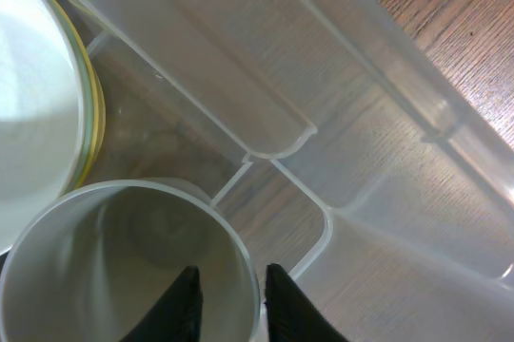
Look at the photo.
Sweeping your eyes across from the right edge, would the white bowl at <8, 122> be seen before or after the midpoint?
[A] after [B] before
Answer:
[A] after
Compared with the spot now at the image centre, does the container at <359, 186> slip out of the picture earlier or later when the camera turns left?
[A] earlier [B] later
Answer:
[A] earlier
